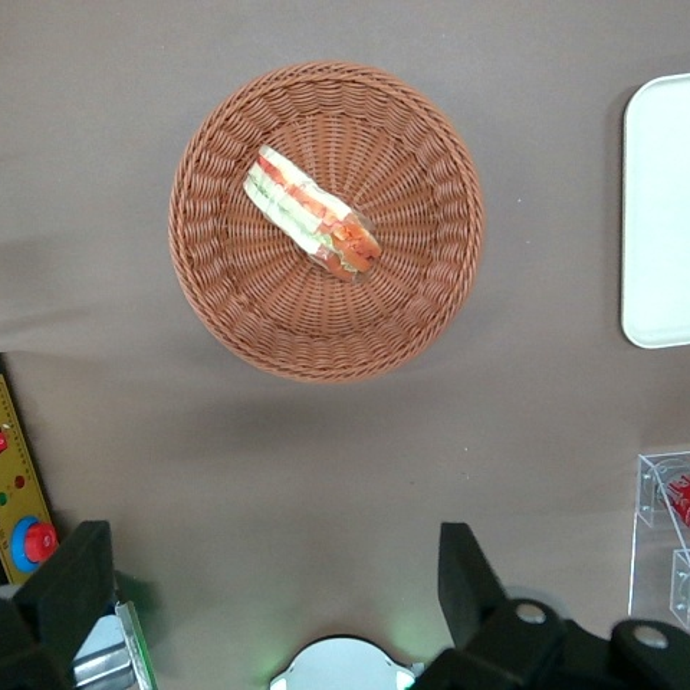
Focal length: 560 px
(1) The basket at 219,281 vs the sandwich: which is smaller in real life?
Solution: the sandwich
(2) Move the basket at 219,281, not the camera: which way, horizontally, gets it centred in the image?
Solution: right
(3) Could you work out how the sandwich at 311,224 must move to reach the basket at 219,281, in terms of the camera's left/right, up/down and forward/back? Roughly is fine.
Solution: 95 millimeters left / 30 millimeters down / 116 millimeters forward
